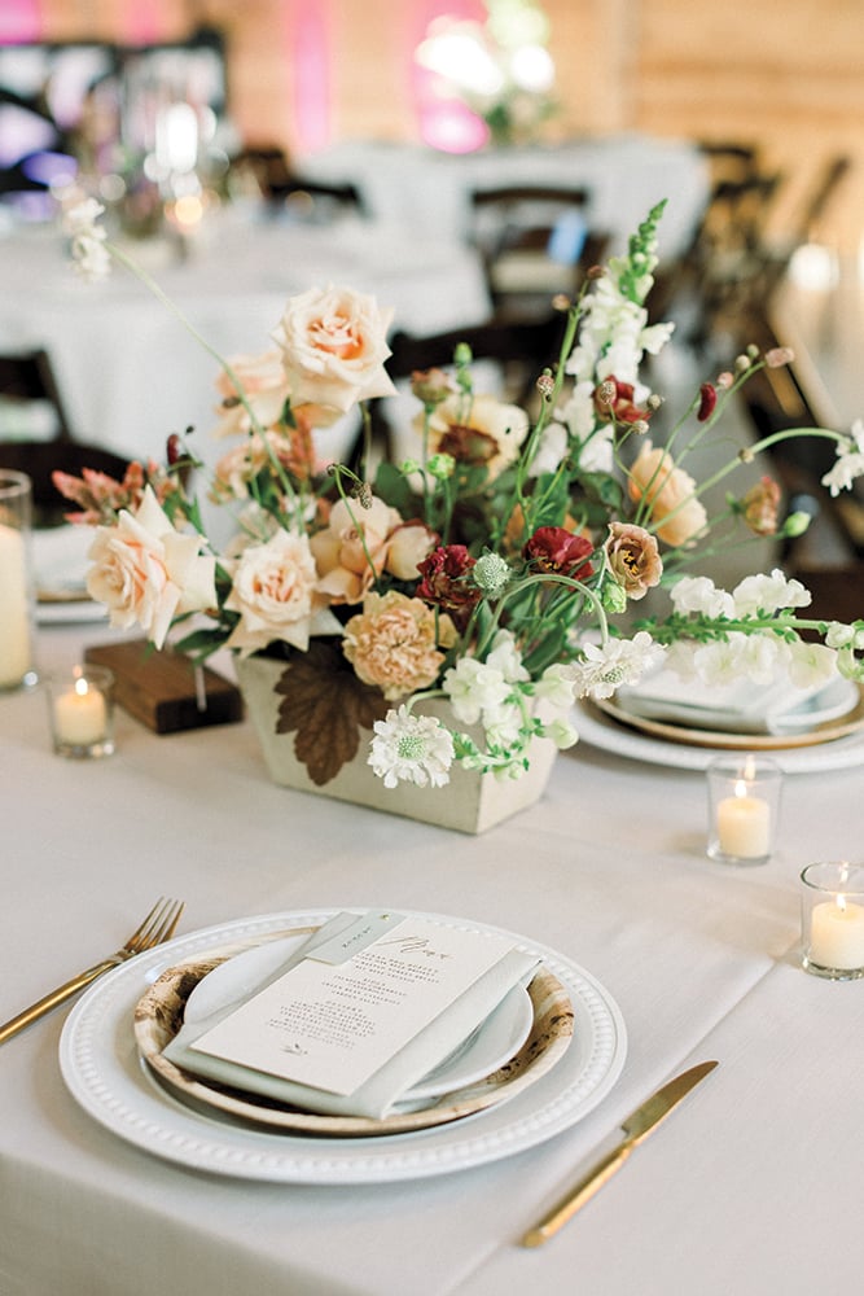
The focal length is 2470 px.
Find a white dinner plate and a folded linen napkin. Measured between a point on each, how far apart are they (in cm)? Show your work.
White dinner plate: pixel (301, 1155), depth: about 137.9 cm
Folded linen napkin: pixel (389, 1072), depth: about 142.5 cm
Gap in the image plane: about 6.2 cm
Depth gap = 142.5 - 137.9 = 4.6 cm
Distance = sqrt(gap in the image plane^2 + depth gap^2) = sqrt(6.2^2 + 4.6^2) = 7.7 cm
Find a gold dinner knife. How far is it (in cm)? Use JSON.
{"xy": [621, 1152], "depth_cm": 140.0}
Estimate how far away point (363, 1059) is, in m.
1.440
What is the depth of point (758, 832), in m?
1.824
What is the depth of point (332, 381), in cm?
179.9
